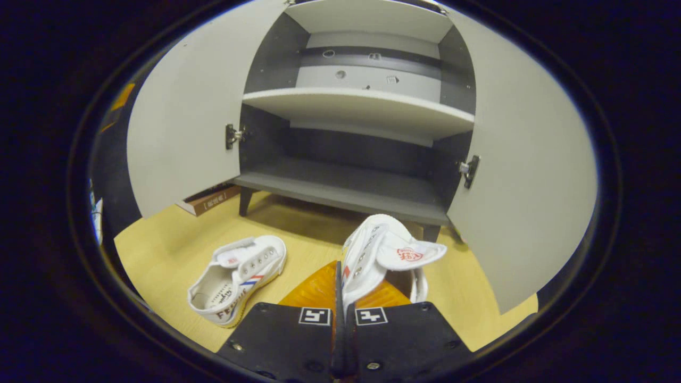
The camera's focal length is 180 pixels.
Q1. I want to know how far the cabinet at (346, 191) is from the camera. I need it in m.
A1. 0.317

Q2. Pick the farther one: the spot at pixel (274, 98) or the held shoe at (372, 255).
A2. spot at pixel (274, 98)

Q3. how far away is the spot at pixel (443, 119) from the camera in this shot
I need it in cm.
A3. 23.8

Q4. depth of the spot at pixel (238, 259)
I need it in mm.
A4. 183

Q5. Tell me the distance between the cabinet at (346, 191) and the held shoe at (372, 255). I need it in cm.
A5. 20.7

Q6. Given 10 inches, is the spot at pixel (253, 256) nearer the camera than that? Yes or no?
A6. yes

